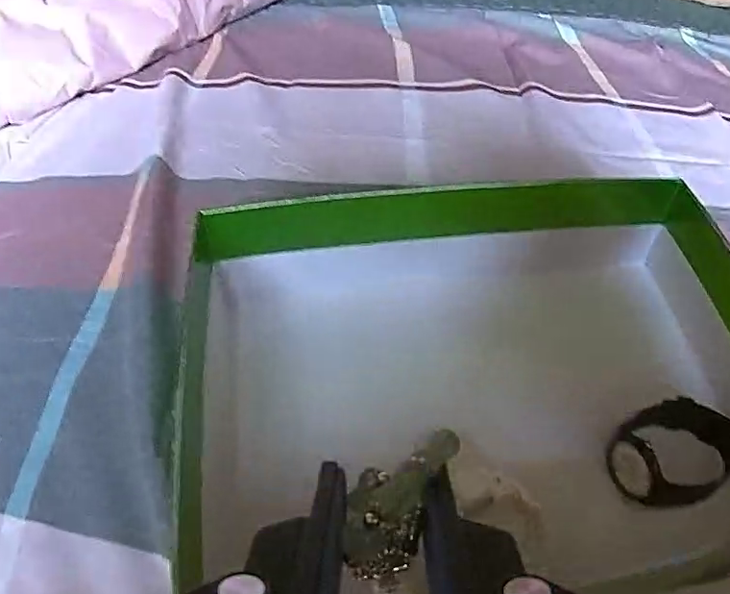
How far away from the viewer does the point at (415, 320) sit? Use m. approximately 0.330 meters
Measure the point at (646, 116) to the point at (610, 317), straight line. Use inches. approximately 10.6 inches
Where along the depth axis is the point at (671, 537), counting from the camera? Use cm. approximately 23.8 centimeters
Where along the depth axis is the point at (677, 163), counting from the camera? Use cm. approximately 44.0 centimeters
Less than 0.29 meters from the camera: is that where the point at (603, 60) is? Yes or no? no
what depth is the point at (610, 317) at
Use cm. approximately 32.9 centimeters
